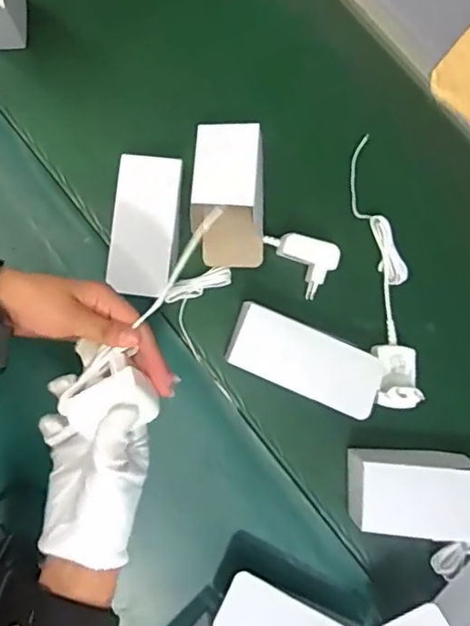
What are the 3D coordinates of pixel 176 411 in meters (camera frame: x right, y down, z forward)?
(-0.066, 0.099, 0.607)

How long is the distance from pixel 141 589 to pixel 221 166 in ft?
1.424

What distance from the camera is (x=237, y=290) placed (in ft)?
2.009

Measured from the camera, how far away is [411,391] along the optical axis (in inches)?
23.23

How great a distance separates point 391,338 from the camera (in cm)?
62.3

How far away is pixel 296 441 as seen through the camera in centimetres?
62.2

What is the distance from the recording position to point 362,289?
2.071 ft

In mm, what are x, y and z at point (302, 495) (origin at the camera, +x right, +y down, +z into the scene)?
(62, 178, 622)

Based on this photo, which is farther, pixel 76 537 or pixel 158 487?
pixel 158 487

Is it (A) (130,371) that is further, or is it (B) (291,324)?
(B) (291,324)

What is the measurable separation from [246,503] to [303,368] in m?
0.156

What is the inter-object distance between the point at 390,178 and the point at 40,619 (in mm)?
505

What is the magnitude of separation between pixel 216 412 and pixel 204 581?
6.27 inches

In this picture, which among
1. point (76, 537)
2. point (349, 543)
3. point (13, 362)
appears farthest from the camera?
point (349, 543)

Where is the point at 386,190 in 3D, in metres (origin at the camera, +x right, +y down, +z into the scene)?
(0.159, -0.137, 0.614)

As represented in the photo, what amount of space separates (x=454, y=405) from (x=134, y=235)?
37.9 centimetres

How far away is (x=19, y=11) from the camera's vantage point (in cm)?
53.1

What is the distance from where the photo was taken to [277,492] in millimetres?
620

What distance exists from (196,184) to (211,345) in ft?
0.571

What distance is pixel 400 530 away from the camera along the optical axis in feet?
1.963

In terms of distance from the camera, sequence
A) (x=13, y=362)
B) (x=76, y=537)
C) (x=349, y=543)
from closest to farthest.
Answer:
1. (x=76, y=537)
2. (x=13, y=362)
3. (x=349, y=543)

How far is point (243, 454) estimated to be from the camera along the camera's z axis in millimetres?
620
